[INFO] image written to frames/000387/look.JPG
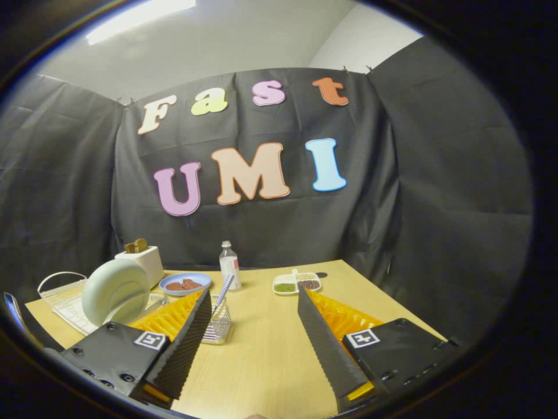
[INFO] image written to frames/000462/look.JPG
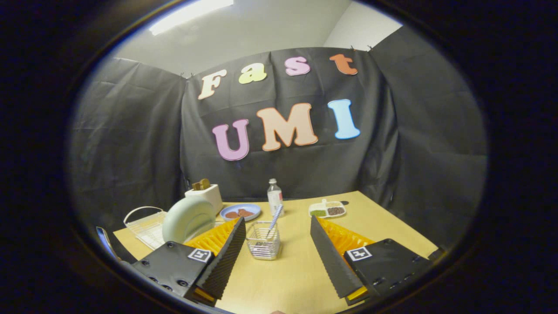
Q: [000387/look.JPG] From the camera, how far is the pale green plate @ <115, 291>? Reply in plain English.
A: Roughly 19.3 cm.
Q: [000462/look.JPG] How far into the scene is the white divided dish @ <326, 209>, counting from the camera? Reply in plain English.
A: The camera is 56.3 cm from the white divided dish @ <326, 209>.
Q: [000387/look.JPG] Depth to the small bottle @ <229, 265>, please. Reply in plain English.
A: Approximately 57.8 cm.
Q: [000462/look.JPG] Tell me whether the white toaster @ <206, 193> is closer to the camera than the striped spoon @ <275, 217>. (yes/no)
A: No.
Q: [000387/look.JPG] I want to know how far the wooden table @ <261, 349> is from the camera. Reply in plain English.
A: The wooden table @ <261, 349> sits about 27.4 cm away.
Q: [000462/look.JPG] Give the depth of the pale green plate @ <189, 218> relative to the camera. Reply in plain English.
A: Depth: 22.3 cm.
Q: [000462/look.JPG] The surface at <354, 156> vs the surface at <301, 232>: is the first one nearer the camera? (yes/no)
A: No.
